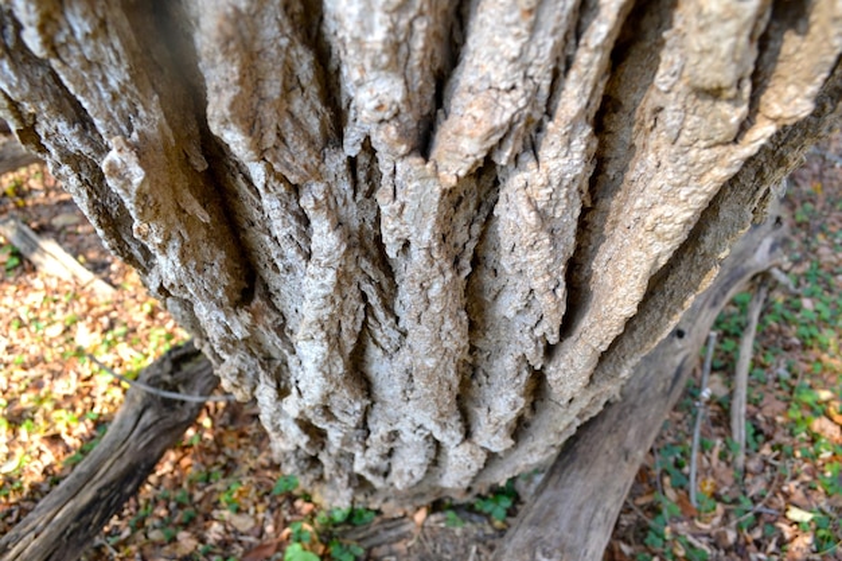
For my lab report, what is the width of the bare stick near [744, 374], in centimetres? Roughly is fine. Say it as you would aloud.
three centimetres
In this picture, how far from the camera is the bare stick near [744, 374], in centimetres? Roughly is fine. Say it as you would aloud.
one hundred forty-seven centimetres
